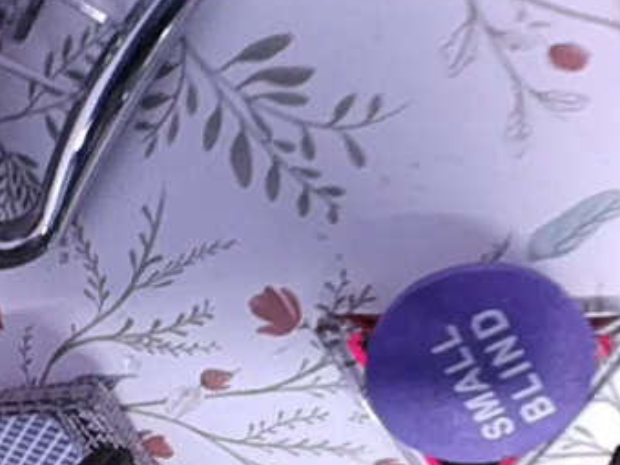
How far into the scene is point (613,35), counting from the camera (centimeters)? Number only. 10.4
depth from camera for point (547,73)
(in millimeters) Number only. 109
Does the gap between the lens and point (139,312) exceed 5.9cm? yes
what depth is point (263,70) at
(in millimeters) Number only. 118
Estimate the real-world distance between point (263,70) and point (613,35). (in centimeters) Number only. 6.8
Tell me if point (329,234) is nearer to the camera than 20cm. yes
